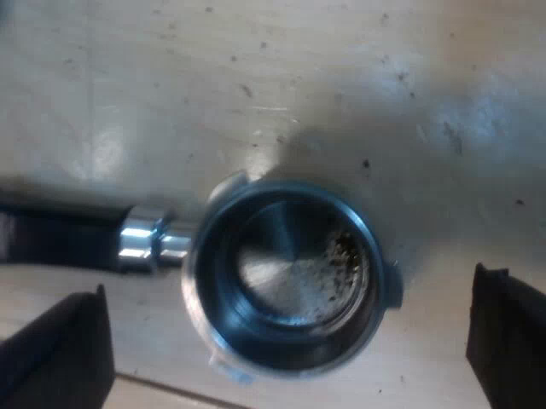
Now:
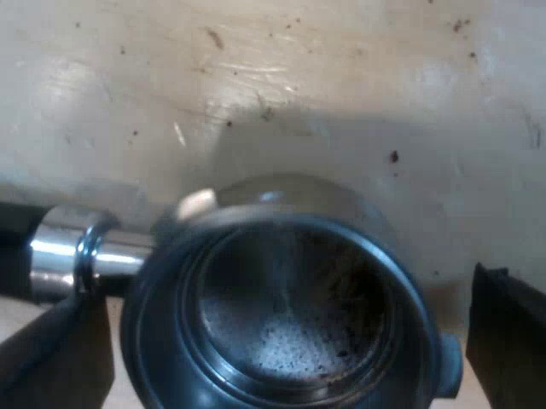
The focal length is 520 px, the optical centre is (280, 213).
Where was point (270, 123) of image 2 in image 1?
[283, 144]
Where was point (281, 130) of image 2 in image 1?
[290, 149]
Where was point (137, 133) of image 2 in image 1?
[193, 155]
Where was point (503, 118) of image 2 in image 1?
[434, 135]
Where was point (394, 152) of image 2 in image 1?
[366, 160]
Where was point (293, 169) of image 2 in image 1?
[299, 175]
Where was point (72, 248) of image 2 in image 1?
[148, 232]
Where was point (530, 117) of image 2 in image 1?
[451, 133]
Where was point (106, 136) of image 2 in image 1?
[171, 158]
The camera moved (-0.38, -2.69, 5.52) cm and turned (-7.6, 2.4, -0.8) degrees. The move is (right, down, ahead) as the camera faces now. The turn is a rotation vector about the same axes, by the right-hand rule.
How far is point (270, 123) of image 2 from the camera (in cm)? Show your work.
In image 1: (283, 144)
Lens distortion: small
With the camera's turn undone = (283, 144) rotated by (7.6, -2.4, 0.8) degrees = (262, 72)
Shift in y = 72 - 123 = -51 px
Pixels from centre = 72 - 213 = -141 px
Depth = (focal length * move down - pixels from centre * move ahead) / shift = (520 * (-2.69) - (-141) * 5.52) / (-51) = (-1398.8 - (-778.32)) / (-51) = -620.48 / (-51) = 12.2 cm
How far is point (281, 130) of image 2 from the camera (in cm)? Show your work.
In image 1: (290, 149)
Lens distortion: small
With the camera's turn undone = (290, 149) rotated by (7.6, -2.4, 0.8) degrees = (270, 77)
Shift in y = 77 - 130 = -53 px
Pixels from centre = 77 - 213 = -136 px
Depth = (focal length * move down - pixels from centre * move ahead) / shift = (520 * (-2.69) - (-136) * 5.52) / (-53) = (-1398.8 - (-750.72)) / (-53) = -648.08 / (-53) = 12.2 cm
